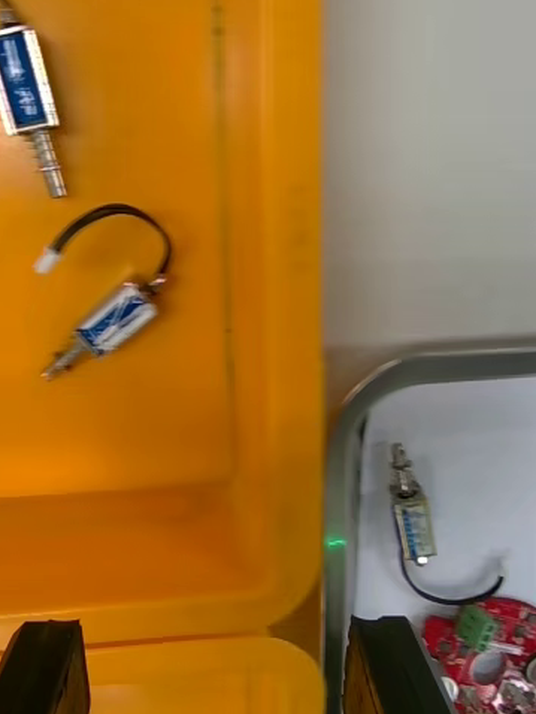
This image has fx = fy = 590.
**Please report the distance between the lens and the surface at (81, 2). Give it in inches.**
The surface at (81, 2) sits about 7.5 inches away.

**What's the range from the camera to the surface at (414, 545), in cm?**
The camera is 25.8 centimeters from the surface at (414, 545).

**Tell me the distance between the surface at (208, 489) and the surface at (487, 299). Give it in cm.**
Around 14.0 centimeters.

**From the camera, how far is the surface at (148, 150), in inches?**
The depth is 8.2 inches.

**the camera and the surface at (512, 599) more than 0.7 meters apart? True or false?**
False

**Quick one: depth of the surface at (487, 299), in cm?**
About 24.7 centimeters.

